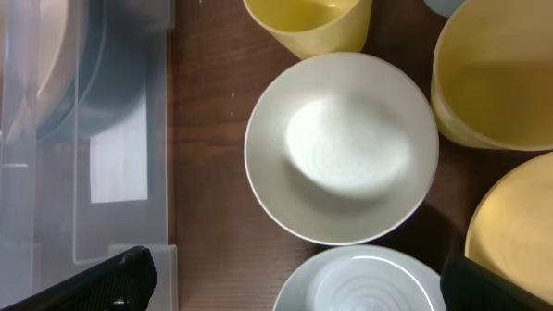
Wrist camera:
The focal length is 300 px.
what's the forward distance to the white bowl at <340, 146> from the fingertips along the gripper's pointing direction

14.1cm

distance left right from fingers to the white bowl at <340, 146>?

right: 3.4cm

